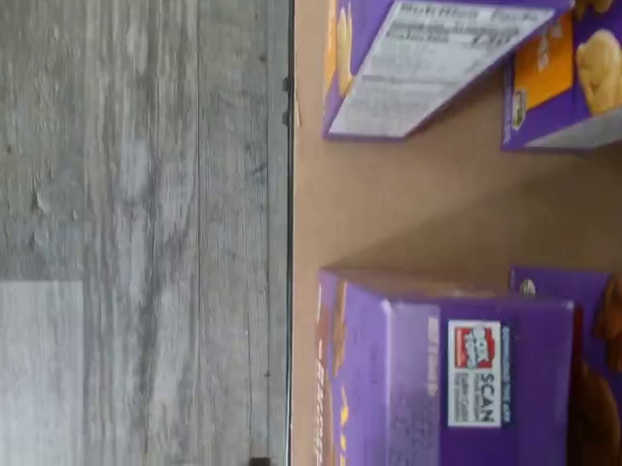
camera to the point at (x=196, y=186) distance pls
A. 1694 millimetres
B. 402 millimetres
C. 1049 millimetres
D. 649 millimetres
B.

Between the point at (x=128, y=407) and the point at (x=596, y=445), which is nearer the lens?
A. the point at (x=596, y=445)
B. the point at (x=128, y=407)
A.

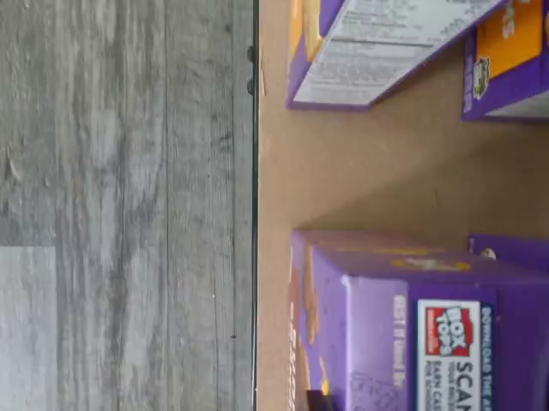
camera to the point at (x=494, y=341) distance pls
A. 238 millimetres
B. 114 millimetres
B.

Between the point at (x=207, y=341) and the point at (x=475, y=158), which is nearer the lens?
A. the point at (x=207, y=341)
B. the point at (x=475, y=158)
B.

